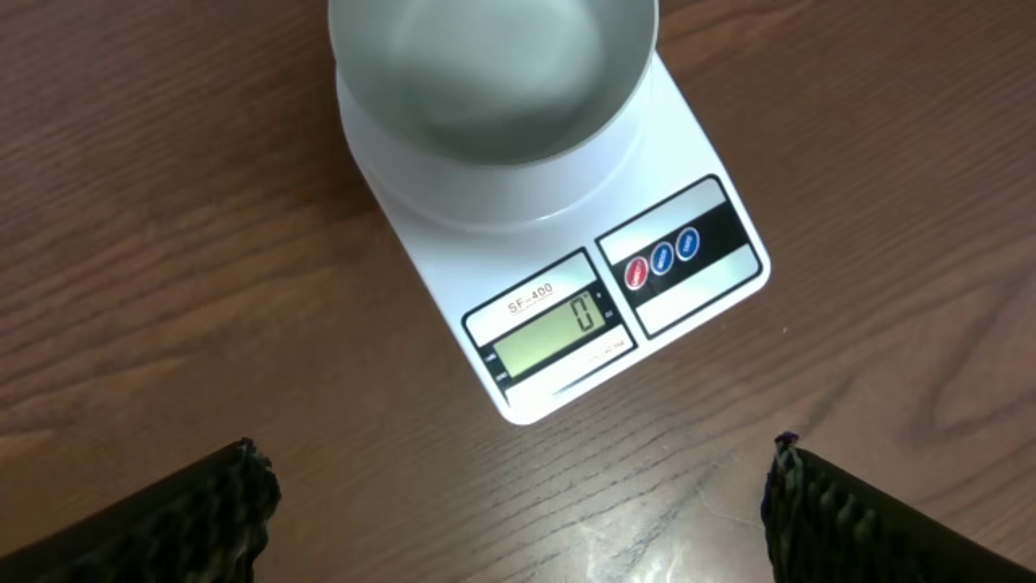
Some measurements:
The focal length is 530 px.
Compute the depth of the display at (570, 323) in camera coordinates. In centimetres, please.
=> around 25cm
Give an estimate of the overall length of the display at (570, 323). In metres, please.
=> around 0.05m
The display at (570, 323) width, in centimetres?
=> around 2cm
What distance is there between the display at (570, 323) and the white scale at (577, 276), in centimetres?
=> around 2cm
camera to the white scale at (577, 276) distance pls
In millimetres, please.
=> around 250mm
